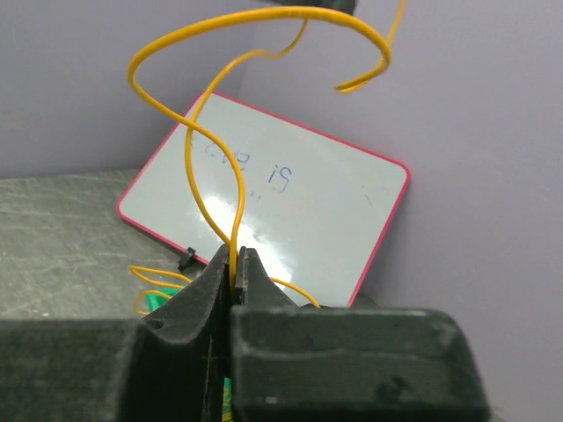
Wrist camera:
Q1. How far is point (482, 338) from me, looking through this camera (inches)? Number only.
A1. 23.4

Q2. Find the distance between point (349, 135) and point (66, 156). (Unit: inches) Number only.
A2. 21.0

Q3. Give me the range from the camera to point (214, 69). (Unit: inches) Number only.
A3. 32.2

Q4. What's the distance from my viewpoint to point (415, 251) (inches)? Number only.
A4. 25.6

